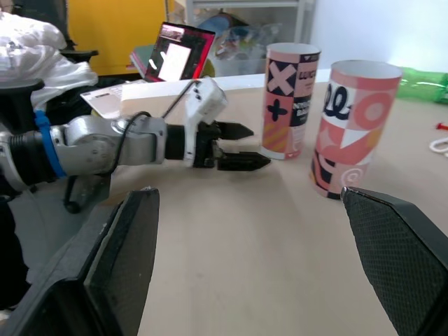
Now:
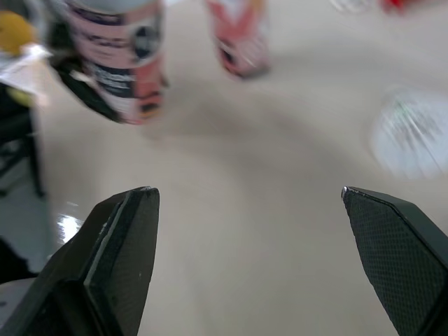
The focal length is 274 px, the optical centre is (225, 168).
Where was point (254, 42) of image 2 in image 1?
[354, 166]
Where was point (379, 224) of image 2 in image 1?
on the gripper
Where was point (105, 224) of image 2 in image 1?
on the gripper
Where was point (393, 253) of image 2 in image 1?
on the gripper
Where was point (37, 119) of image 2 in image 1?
hidden
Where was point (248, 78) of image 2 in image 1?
[333, 195]
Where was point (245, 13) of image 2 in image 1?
[357, 140]
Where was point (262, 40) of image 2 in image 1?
[361, 167]
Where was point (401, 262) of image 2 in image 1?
on the gripper
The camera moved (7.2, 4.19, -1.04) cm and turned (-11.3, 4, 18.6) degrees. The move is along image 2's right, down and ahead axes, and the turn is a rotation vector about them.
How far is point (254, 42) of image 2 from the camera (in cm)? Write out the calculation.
Match in image 1: (354, 166)
Lens distortion: small
Corrected for the turn = (354, 166) rotated by (11.3, -4, -18.6) degrees = (320, 74)
Parallax in x = 320 - 254 = 66 px
Pixels from centre = 320 - 225 = 95 px
Depth = (focal length * move right - pixels from centre * move ahead) / parallax = (274 * 7.2 - 95 * (-1.04)) / 66 = (1972.8 - (-98.8)) / 66 = 2071.6 / 66 = 31.4 cm
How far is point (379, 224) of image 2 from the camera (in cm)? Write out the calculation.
Match in image 1: it moves with the camera, so can't triangulate
Estimated depth: about 7.9 cm
